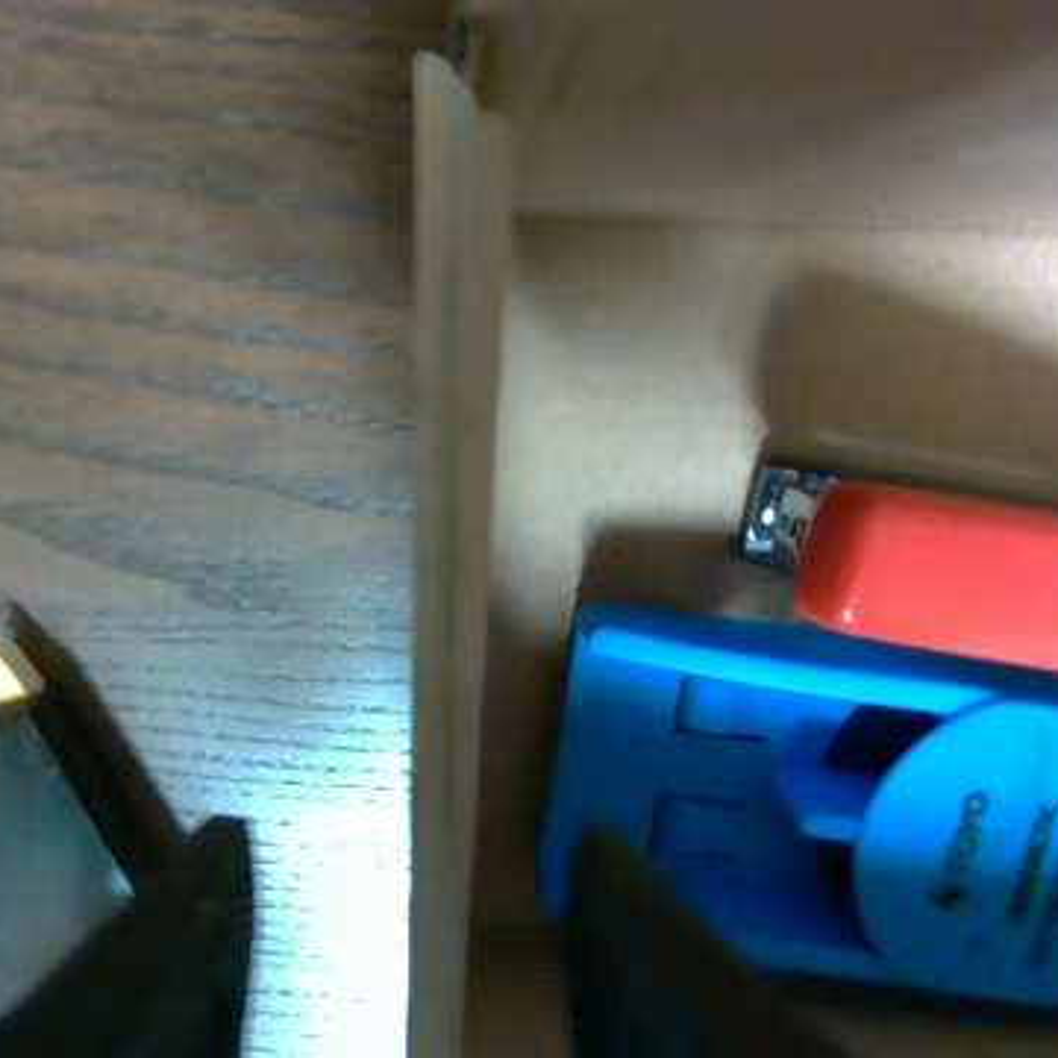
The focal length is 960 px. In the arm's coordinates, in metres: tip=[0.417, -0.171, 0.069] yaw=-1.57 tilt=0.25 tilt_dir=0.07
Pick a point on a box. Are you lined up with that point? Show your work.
Box: at (894, 236)
Going straight down, the gripper lands at: (403, 631)
Offset right in the picture ≈ 0.078 m
Offset up in the picture ≈ 0.069 m
Picture right, in the arm's axes = (cos(yaw), sin(yaw)) = (cos(-1.57), sin(-1.57)) = (0.001, -1.000)
Picture up, in the arm's axes = (-sin(yaw), cos(yaw)) = (1.000, 0.001)
Move = offset right · picture right + offset up · picture up = 0.078 · (0.001, -1.000) + 0.069 · (1.000, 0.001) = (0.069, -0.078) m
New position = tip + move = (0.417, -0.171) + (0.069, -0.078) = (0.486, -0.249) m
Distance to move = √(0.069² + (-0.078)²) = 0.104 m
Lined up (within 0.02 m)? 0.104 ≥ 0.02, so no
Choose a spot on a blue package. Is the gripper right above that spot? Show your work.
Blue package: at (953, 824)
Going straight down, the gripper lands at: (403, 631)
Offset right in the picture ≈ 0.084 m
Offset up in the picture ≈ -0.019 m
Picture right, in the arm's axes = (cos(yaw), sin(yaw)) = (cos(-1.57), sin(-1.57)) = (0.001, -1.000)
Picture up, in the arm's axes = (-sin(yaw), cos(yaw)) = (1.000, 0.001)
Move = offset right · picture right + offset up · picture up = 0.084 · (0.001, -1.000) + (-0.019) · (1.000, 0.001) = (-0.019, -0.084) m
New position = tip + move = (0.417, -0.171) + (-0.019, -0.084) = (0.398, -0.255) m
Distance to move = √((-0.019)² + (-0.084)²) = 0.086 m
Lined up (within 0.02 m)? 0.086 ≥ 0.02, so no
